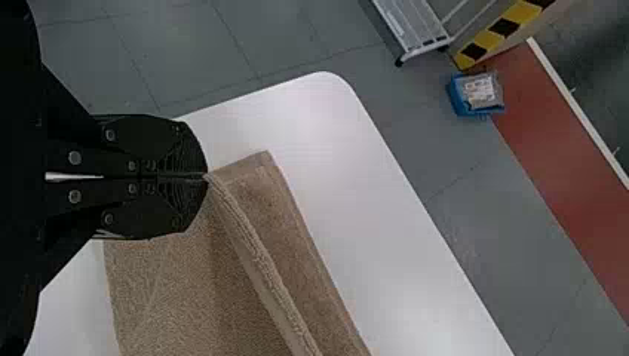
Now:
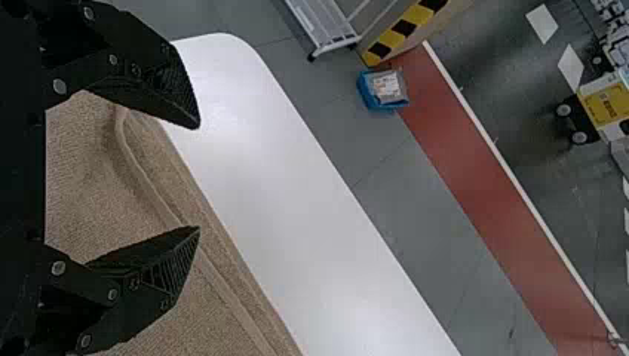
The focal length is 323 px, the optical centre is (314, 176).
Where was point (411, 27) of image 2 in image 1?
[513, 26]
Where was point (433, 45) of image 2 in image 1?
[541, 41]
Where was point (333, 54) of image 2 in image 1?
[421, 58]
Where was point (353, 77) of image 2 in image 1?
[442, 82]
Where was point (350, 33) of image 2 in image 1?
[442, 35]
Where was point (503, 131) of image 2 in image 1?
[625, 138]
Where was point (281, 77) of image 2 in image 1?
[367, 84]
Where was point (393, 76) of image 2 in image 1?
[488, 79]
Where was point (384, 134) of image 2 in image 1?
[474, 141]
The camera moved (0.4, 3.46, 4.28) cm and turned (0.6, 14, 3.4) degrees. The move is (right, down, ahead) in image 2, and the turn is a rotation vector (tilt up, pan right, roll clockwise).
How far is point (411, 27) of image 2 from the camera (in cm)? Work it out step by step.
In image 1: (513, 26)
Lens distortion: small
With the camera's turn undone = (513, 26) rotated by (-0.6, -14, -3.4) degrees = (408, 37)
Shift in y = 37 - 27 = 10 px
Pixels from centre = 37 - 176 = -139 px
Depth = (focal length * move down - pixels from centre * move ahead) / shift = (323 * 3.46 - (-139) * 4.28) / 10 = (1117.58 - (-594.92)) / 10 = 1712.5 / 10 = 171.2 cm
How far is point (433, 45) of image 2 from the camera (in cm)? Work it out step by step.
In image 1: (541, 41)
Lens distortion: small
With the camera's turn undone = (541, 41) rotated by (-0.6, -14, -3.4) degrees = (431, 52)
Shift in y = 52 - 45 = 7 px, too small to triangulate
Estimated depth ~ 265.8 cm
